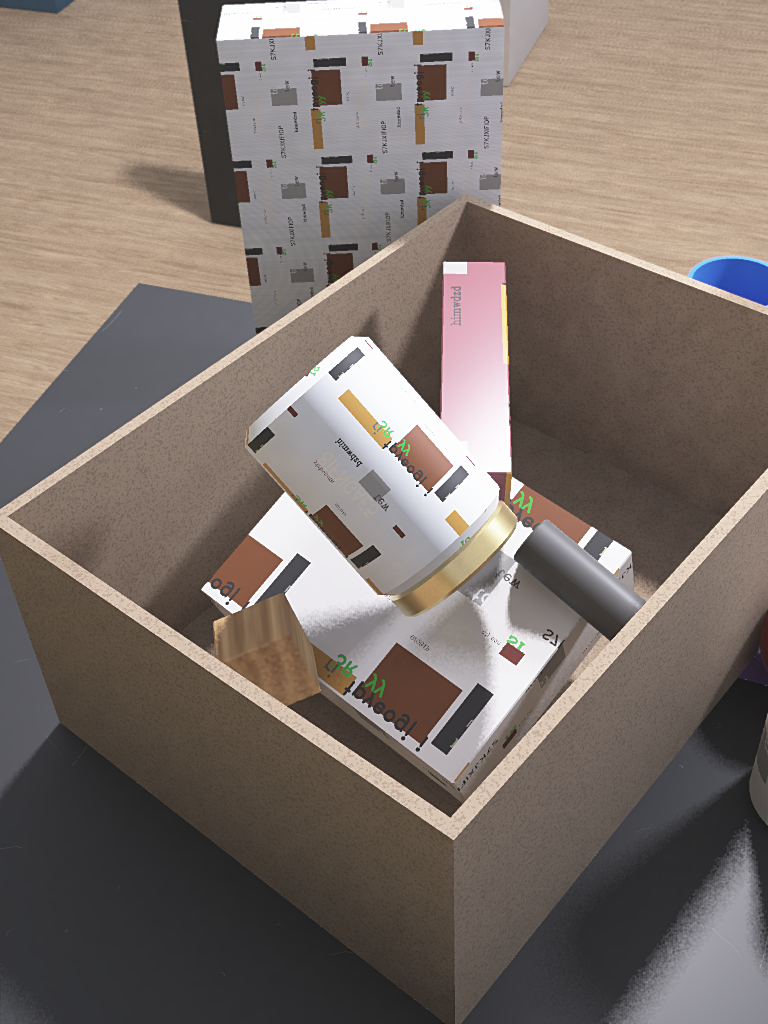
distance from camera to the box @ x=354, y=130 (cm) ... 82.8
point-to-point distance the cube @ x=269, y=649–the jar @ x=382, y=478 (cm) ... 11.1
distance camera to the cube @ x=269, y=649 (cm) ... 64.7
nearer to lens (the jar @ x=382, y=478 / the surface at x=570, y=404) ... jar @ x=382, y=478
